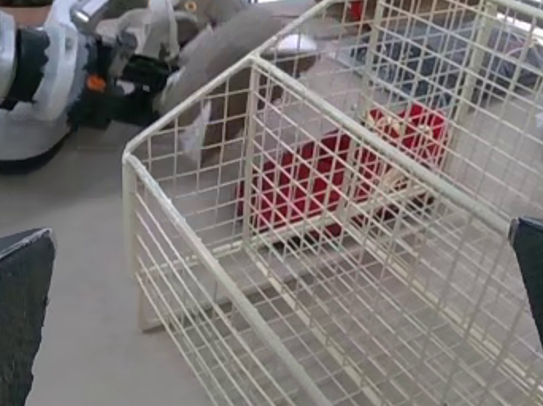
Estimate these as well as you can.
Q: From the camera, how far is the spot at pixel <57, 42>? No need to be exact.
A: Roughly 40 centimeters from the viewpoint.
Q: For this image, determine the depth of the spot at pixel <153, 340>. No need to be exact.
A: Roughly 32 centimeters from the viewpoint.
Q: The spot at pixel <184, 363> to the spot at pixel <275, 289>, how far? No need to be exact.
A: Roughly 7 centimeters in a straight line.
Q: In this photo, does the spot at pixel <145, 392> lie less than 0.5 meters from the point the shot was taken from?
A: Yes.
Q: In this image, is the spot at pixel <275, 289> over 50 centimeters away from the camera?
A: No.
